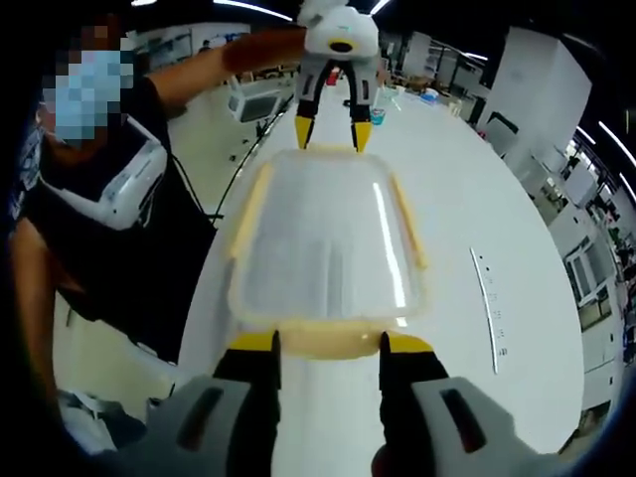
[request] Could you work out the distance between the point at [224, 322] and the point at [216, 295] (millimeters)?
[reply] 51 mm
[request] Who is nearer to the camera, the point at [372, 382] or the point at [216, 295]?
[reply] The point at [372, 382]
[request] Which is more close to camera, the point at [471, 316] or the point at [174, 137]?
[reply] The point at [471, 316]
